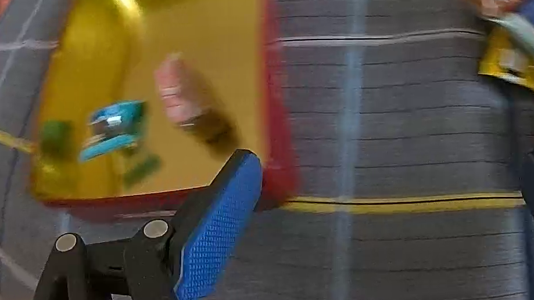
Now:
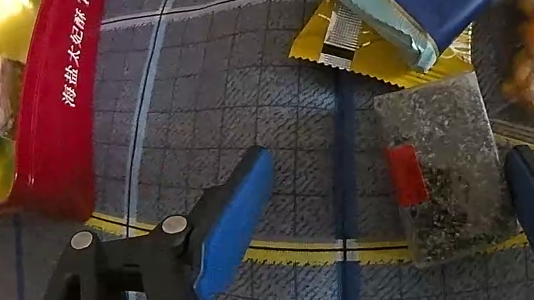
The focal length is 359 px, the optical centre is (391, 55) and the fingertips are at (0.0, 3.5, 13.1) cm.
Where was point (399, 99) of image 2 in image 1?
out of view
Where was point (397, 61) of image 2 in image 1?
out of view
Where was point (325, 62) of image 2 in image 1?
[507, 79]
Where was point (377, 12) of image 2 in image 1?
out of view
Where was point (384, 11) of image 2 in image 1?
out of view
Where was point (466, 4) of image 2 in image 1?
out of view
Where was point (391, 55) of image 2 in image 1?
out of view
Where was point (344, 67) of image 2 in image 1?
[518, 82]
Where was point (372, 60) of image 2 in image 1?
[532, 77]
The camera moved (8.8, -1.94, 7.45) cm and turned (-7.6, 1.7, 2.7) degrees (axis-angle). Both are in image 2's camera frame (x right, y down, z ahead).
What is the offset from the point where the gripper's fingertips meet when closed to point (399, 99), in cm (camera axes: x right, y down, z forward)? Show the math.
In image 1: out of view, so can't triangulate
Depth by eye ≈ 11.3 cm
Right of the camera = (x − centre x) × depth / focal length = (399 − 391) × 11.3 / 359 = 0.3 cm
Down from the camera = (y − centre y) × depth / focal length = (99 − 55) × 11.3 / 359 = 1.4 cm
Offset = (right, down, depth) − fingertips = (0.3, 1.4, 11.3) − (0.0, 3.5, 13.1) = (0.3, -2.1, -1.8) cm
Is that point where the fingertips would close? no
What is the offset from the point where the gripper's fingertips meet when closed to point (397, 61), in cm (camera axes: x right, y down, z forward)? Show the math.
In image 1: out of view, so can't triangulate
Depth by eye ≈ 13.6 cm
Right of the camera = (x − centre x) × depth / focal length = (397 − 391) × 13.6 / 359 = 0.2 cm
Down from the camera = (y − centre y) × depth / focal length = (61 − 55) × 13.6 / 359 = 0.2 cm
Offset = (right, down, depth) − fingertips = (0.2, 0.2, 13.6) − (0.0, 3.5, 13.1) = (0.2, -3.3, 0.5) cm
Is that point where the fingertips would close? no
